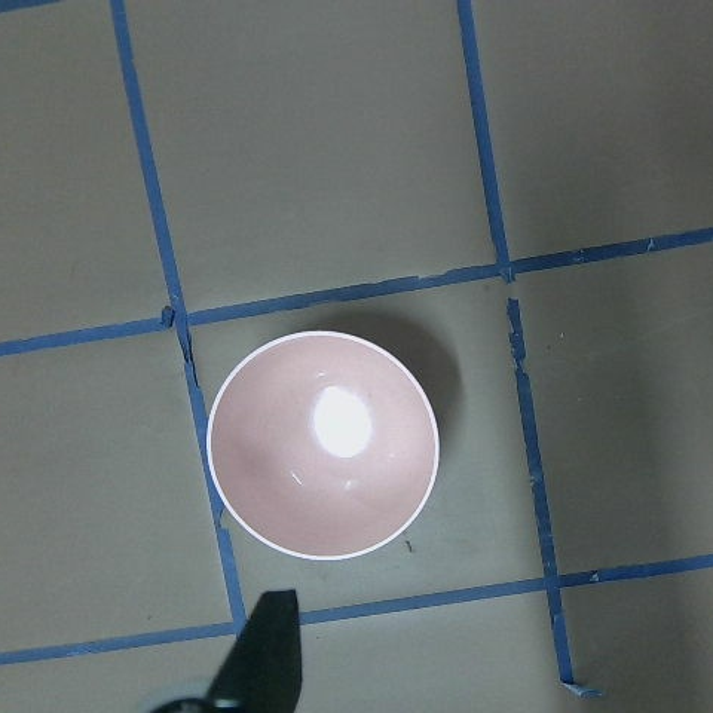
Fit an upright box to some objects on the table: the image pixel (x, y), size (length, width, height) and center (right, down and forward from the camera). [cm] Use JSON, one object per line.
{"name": "pink plate", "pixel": [321, 444], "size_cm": [15.2, 14.5, 5.1], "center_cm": [-1.8, 5.8, 49.0]}

